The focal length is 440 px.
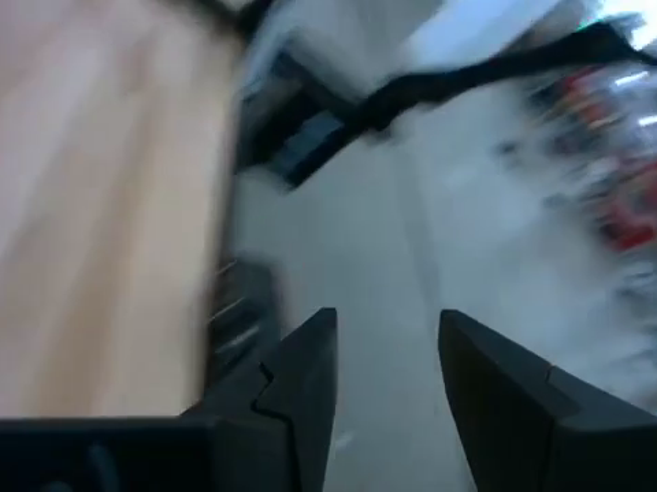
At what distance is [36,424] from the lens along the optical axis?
36mm

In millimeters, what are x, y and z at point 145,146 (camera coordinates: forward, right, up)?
(409, -165, 90)

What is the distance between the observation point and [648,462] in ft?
0.131

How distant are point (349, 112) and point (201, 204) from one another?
343 millimetres

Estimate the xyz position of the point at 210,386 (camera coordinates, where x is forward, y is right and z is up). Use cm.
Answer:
(32.5, -8.6, -10.2)

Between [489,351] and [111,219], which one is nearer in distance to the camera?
[489,351]

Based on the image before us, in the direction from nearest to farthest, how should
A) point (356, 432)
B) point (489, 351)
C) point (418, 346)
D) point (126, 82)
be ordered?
point (489, 351)
point (126, 82)
point (356, 432)
point (418, 346)

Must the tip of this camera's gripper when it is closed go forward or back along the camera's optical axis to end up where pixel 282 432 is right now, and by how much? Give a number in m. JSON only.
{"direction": "back", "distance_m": 0.054}

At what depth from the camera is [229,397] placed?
0.064 metres

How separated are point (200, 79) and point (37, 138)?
20.9 cm

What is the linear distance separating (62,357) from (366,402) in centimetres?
117.7

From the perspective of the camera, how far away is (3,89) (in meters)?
0.348

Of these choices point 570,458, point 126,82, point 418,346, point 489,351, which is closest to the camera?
point 570,458

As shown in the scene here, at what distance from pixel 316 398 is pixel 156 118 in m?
0.422

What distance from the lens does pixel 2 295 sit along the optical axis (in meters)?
0.277

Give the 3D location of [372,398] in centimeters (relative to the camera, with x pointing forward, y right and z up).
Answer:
(136.8, 13.9, -47.5)

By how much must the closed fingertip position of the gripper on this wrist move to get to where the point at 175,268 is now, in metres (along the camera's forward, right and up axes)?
(0.255, -0.138, 0.002)

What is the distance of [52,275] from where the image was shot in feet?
0.994

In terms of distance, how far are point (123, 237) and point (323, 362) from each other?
12.42 inches

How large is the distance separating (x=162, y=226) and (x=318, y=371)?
335 mm

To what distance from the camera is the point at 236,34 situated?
596 millimetres

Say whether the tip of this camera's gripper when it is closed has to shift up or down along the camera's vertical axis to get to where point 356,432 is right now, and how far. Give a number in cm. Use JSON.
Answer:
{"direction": "down", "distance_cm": 51.6}

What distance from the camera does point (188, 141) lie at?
44.7cm

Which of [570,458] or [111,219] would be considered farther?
[111,219]

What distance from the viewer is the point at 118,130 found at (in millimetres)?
398

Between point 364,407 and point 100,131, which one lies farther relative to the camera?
point 364,407

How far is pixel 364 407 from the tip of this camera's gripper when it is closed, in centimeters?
131.0
